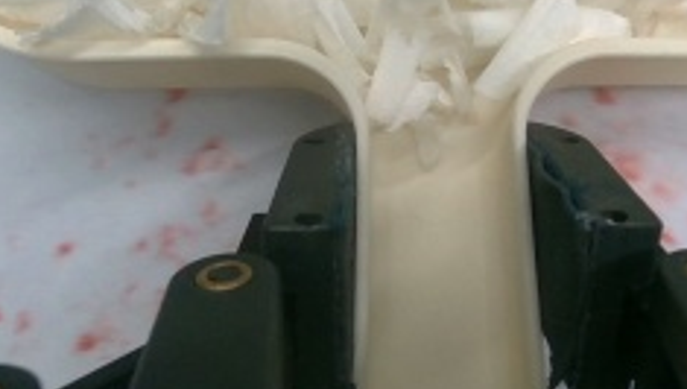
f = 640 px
**Is the point at (387, 7) located more distant from the camera compared to the point at (323, 361)? Return JSON.**
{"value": true}

**Please tell me the depth of the point at (618, 255) as seen from the camera. (in centimeters) Return JSON.**
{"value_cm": 6.9}

**Estimate how far the point at (434, 182) lies from the point at (323, 361) in the physical scene. (in centimeters) Return JSON.**
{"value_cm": 3.7}

**Can you tell how far the point at (434, 182) is from the camera? (in centimeters) Return JSON.**
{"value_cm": 9.9}

**Kindly provide the distance between the point at (264, 288) and the point at (51, 285). (in centimeters) Return JSON.**
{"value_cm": 6.6}

**Seen from the camera, which is farther off, the point at (264, 288) or the point at (19, 97)? Return JSON.**
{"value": "point at (19, 97)"}

